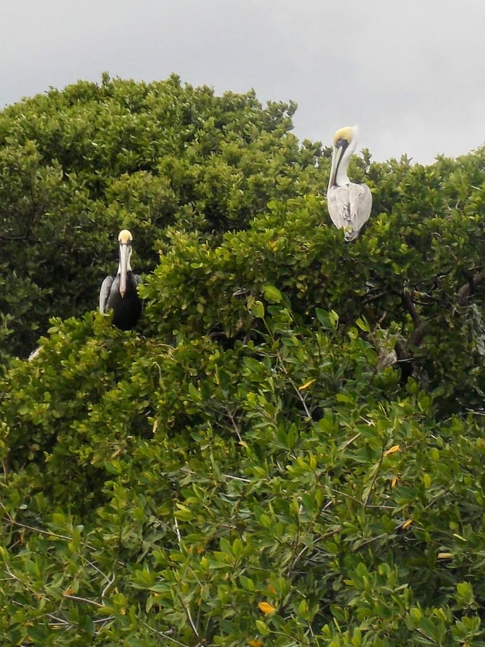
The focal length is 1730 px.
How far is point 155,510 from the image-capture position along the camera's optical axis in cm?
955

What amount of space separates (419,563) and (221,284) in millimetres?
4354

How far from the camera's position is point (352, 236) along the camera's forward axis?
39.9ft

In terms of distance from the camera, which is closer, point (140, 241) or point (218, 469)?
point (218, 469)

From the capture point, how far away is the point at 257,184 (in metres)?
22.0

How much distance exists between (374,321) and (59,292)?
1032 centimetres

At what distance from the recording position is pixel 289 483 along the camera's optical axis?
26.9 feet

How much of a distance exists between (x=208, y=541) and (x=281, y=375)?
1.62m

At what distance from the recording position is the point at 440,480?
766 cm

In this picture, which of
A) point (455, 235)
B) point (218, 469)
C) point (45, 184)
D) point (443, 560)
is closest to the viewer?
point (443, 560)

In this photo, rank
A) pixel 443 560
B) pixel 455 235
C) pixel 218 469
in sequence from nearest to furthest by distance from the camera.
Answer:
pixel 443 560
pixel 218 469
pixel 455 235

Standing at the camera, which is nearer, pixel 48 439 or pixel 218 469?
pixel 218 469

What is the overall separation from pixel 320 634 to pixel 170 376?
3902mm

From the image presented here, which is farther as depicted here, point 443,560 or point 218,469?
point 218,469

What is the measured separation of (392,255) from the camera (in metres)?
11.4

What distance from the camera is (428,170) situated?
12898mm

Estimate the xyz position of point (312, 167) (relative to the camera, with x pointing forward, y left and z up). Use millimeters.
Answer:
(25125, -1024, 2264)

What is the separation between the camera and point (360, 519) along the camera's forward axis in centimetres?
759

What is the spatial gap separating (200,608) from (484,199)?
4489 millimetres

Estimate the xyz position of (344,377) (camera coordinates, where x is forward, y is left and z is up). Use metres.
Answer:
(10.15, -0.60, -0.32)

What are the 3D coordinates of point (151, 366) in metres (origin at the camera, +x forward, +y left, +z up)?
(11.70, 0.62, -0.29)

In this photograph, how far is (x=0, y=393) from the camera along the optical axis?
13133mm

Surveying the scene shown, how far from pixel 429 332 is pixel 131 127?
1304 cm
